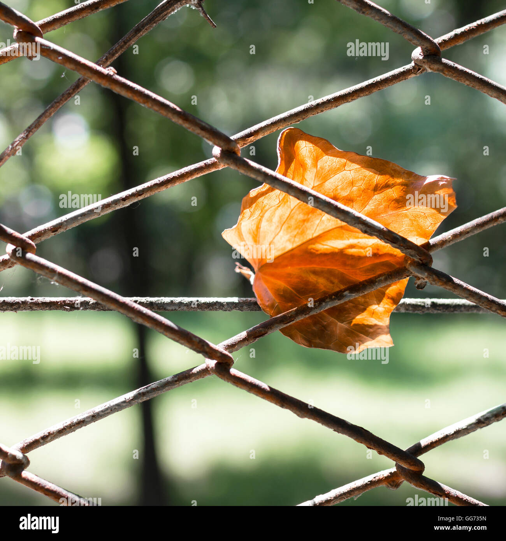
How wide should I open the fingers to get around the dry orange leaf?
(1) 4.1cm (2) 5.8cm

2

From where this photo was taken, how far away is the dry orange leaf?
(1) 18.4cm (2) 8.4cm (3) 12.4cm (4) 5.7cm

1

